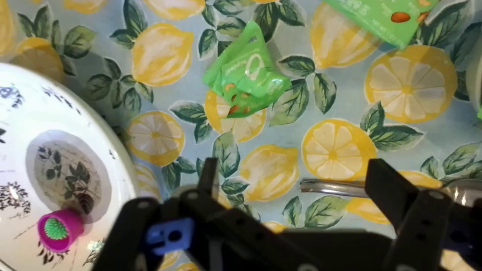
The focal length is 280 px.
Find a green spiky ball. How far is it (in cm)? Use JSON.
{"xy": [55, 230], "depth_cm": 39.3}
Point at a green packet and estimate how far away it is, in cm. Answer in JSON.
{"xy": [243, 78], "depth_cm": 27.4}
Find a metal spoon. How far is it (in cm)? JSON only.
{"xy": [462, 189], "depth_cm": 27.1}
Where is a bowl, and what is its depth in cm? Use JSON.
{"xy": [67, 170], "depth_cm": 40.2}
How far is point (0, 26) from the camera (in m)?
0.37
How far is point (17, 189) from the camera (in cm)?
43.3
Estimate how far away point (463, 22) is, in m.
0.24
